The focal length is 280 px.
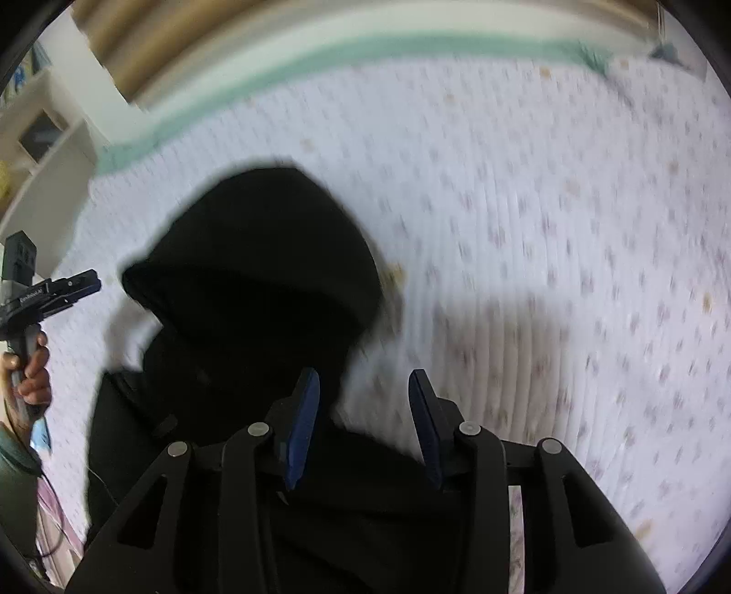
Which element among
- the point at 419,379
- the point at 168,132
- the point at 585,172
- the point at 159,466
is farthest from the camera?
the point at 168,132

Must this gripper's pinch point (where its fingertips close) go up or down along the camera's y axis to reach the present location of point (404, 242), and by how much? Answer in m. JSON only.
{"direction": "up", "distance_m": 0.095}

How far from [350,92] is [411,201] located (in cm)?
28.3

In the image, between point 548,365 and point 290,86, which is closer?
point 548,365

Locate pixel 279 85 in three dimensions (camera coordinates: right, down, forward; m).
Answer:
(-0.189, -0.494, 0.459)

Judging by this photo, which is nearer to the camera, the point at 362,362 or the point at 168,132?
the point at 362,362

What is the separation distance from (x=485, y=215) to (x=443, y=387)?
0.518ft

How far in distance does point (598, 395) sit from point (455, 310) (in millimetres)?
140

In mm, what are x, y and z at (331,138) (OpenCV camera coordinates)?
(-45, -232, 334)

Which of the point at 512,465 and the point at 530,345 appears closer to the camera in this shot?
the point at 512,465

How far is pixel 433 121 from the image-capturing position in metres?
0.293

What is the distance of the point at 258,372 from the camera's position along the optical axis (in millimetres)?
206

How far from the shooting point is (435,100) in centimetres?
30.8

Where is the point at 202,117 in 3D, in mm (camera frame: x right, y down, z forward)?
(-444, -518, 539)

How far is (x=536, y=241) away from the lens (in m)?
0.208

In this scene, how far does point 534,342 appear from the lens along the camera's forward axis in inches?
7.25

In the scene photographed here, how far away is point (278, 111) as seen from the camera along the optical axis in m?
0.406

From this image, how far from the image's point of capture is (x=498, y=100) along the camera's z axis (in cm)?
27.8

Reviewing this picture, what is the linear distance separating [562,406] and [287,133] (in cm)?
48.6

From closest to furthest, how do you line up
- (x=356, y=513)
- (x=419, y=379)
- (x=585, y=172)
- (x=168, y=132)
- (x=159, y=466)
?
(x=159, y=466) → (x=419, y=379) → (x=356, y=513) → (x=585, y=172) → (x=168, y=132)

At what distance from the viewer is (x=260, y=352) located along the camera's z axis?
211mm

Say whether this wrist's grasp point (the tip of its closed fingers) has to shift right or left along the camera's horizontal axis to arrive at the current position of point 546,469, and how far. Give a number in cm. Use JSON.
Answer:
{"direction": "right", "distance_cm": 4.9}

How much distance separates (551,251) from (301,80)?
0.578 meters

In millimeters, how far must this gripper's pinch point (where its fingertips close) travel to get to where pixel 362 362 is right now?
92

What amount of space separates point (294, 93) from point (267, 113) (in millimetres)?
69

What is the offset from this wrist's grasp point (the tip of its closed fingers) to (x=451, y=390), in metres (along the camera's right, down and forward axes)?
(0.062, 0.024, 0.064)

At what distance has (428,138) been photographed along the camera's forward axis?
0.936 ft
